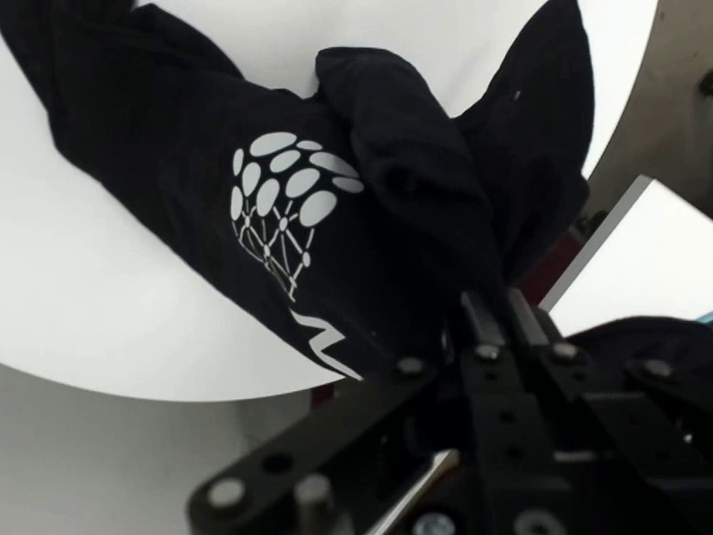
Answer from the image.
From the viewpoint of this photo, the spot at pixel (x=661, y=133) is 51 inches away.
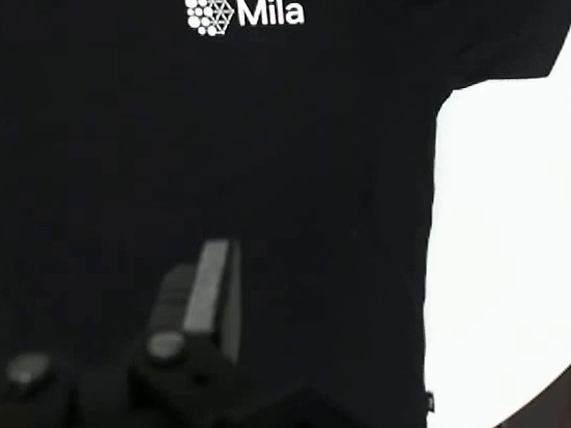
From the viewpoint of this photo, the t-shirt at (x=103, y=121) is 25 inches away.
